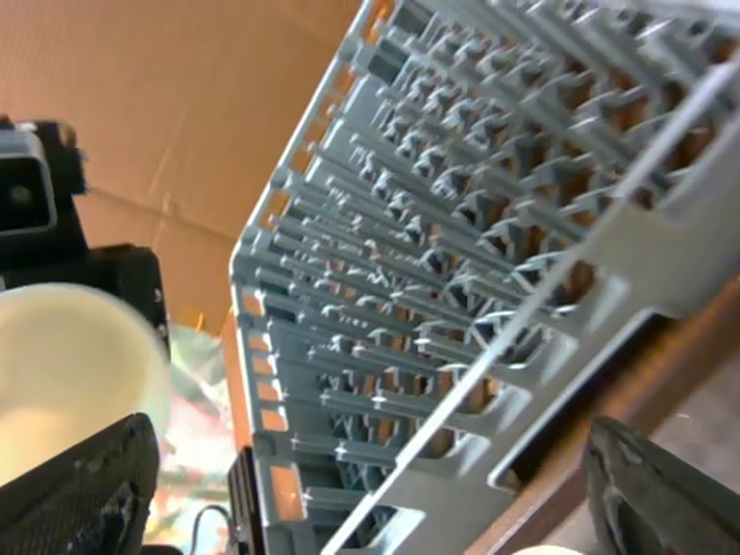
1. how much to nudge the hand left or right for the rack at pixel column 538, row 216
Tell me briefly.
It's 9.8 centimetres right.
2. The rack at pixel column 538, row 216 is how far from the camera? Tell me briefly.
Depth: 28.5 centimetres.
